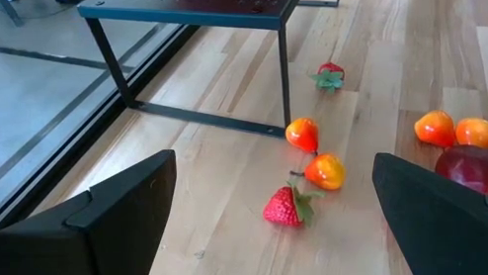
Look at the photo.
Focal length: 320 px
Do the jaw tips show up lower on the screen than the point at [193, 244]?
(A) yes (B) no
B
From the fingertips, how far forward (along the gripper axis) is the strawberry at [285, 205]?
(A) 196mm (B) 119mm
B
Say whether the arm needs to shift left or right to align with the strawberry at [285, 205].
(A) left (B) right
B
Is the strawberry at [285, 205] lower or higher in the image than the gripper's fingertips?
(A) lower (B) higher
A
